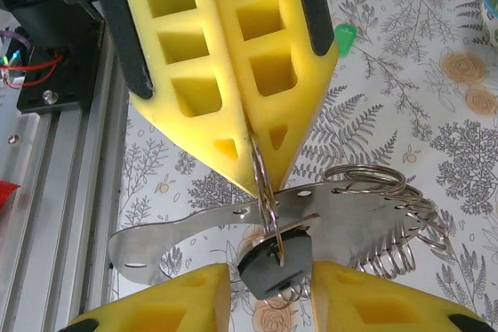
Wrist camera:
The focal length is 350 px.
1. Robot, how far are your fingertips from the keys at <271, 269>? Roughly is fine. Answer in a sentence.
From the end effector fingertips to the keys at <271, 269> it is 10 millimetres.
